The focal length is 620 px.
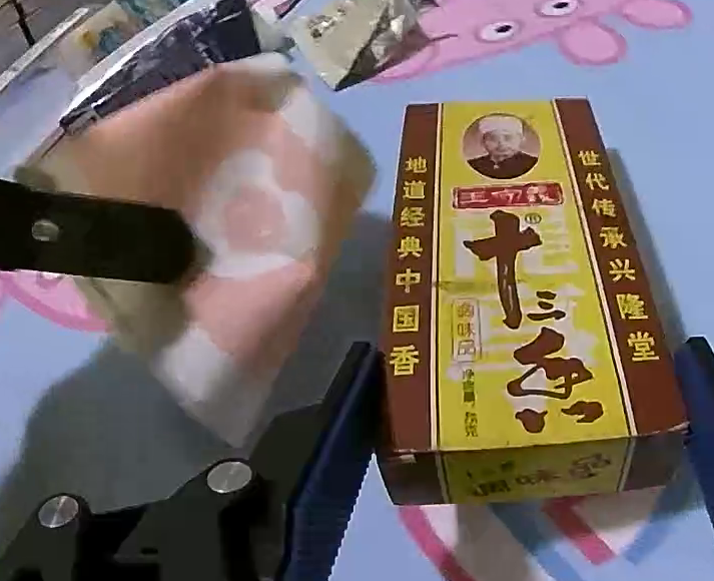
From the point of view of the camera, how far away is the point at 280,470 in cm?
8.9

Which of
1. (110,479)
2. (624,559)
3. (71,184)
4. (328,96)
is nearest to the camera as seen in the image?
(624,559)

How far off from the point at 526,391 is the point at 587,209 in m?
0.05

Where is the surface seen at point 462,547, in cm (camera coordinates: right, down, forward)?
(2.1, 5.9, 13.2)

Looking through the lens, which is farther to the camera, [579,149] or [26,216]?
[579,149]

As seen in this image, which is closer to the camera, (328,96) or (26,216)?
(26,216)

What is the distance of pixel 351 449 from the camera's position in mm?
103

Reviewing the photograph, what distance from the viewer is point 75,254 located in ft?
0.43

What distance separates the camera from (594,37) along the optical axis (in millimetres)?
226

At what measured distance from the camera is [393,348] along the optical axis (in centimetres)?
11.9

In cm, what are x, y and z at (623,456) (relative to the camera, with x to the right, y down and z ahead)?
(4.5, 3.1, 9.9)

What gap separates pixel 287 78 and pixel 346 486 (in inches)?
4.27

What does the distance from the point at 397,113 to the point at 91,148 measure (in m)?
0.14

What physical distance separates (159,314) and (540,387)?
9.4cm

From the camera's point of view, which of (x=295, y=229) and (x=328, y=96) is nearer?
(x=295, y=229)

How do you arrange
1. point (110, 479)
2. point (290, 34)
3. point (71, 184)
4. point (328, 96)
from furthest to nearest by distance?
point (290, 34)
point (328, 96)
point (110, 479)
point (71, 184)

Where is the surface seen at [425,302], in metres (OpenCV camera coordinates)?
(0.014, 0.002, 0.125)

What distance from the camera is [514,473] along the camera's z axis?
10.6 cm

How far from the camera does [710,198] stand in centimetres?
15.4

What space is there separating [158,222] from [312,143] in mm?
44

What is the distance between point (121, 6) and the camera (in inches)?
13.94

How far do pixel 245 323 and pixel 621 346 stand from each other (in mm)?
85

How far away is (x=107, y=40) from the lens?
349mm
